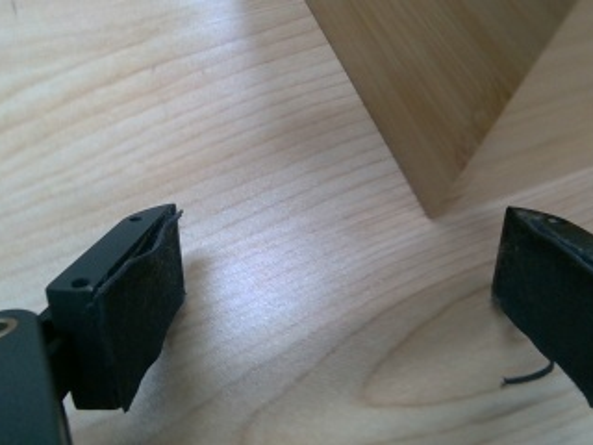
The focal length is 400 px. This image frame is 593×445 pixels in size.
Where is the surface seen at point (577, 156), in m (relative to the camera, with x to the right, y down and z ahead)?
(0.075, -0.017, 0.106)

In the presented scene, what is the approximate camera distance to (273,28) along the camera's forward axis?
0.144 metres

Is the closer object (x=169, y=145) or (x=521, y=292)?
(x=521, y=292)

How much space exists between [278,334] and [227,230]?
0.104 ft

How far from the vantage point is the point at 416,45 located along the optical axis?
0.091 meters

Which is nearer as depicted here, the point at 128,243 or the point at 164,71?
the point at 128,243

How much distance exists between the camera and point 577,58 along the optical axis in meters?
0.065

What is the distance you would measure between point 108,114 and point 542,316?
130 millimetres

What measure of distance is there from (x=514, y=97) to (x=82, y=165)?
114 mm

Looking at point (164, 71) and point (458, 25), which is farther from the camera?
point (164, 71)

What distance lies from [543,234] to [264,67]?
10.0cm

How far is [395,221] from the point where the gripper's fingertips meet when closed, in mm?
17

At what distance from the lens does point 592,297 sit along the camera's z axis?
0.212 ft

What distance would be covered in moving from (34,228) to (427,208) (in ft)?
0.356

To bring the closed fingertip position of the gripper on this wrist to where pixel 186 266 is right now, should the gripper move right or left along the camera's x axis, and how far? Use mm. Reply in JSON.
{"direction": "left", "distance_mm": 40}

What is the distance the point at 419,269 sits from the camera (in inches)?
4.12

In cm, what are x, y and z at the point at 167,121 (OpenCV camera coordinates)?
(-4.1, -3.2, 12.7)

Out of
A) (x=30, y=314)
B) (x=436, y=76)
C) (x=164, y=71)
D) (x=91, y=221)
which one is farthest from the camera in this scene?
(x=164, y=71)

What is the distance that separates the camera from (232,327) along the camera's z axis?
100 mm

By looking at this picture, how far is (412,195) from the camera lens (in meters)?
0.114

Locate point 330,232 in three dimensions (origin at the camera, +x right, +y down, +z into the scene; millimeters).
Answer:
(9, 3, 110)

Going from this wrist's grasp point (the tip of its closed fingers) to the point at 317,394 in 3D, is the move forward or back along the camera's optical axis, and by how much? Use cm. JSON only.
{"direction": "back", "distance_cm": 1.9}

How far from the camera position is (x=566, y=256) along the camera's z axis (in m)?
0.069

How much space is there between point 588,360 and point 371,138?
3.12 inches

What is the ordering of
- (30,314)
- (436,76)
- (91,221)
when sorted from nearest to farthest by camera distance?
(30,314), (436,76), (91,221)

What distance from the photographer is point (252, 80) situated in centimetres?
13.3

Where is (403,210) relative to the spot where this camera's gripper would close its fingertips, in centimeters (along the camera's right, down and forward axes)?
(1.9, -0.5, 0.1)
